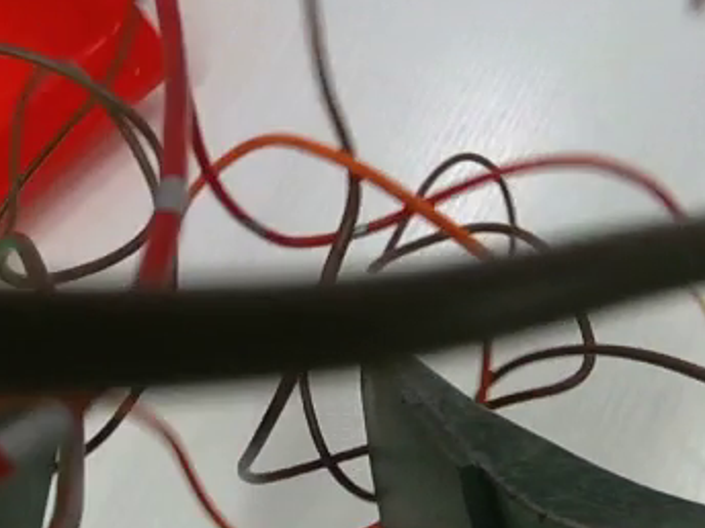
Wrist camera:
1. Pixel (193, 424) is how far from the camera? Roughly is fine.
29 centimetres or so.
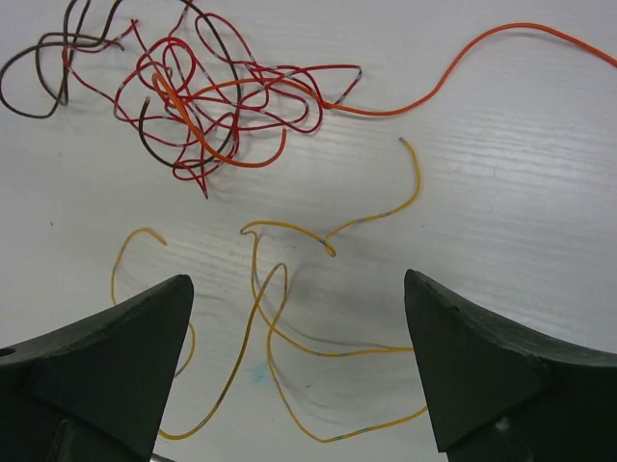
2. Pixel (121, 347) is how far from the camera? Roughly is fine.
9 centimetres or so.
